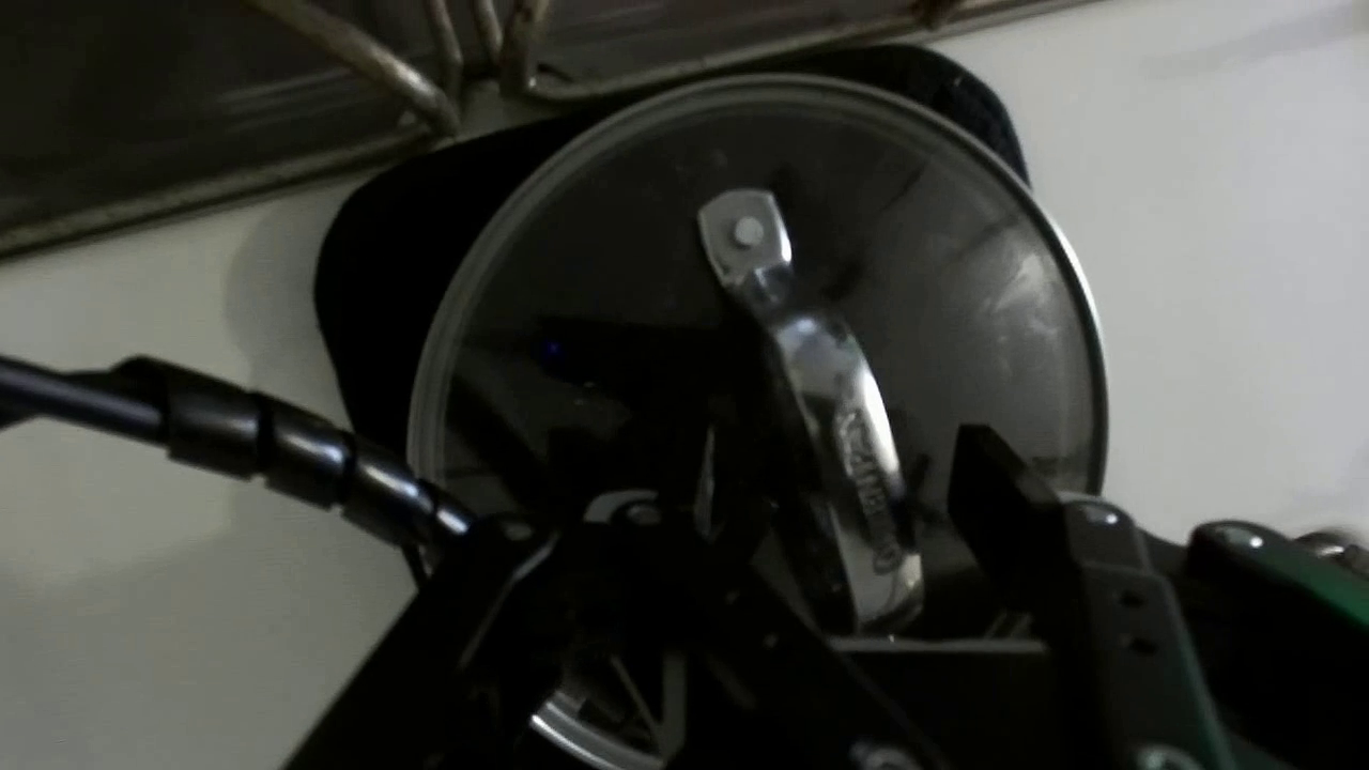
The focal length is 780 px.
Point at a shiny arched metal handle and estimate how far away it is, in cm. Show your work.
Location: (829, 388)
Endpoints: (740, 190), (910, 618)
Size in the image = sqrt((910 - 740)**2 + (618 - 190)**2) = 461 px
Real size ~ 9.4 cm
Distance from the camera = focal length * real size / size in the image = 780 * 9.4 / 461 = 15.9 cm
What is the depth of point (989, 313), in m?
0.193
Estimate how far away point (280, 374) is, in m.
0.180
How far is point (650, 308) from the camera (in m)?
0.175
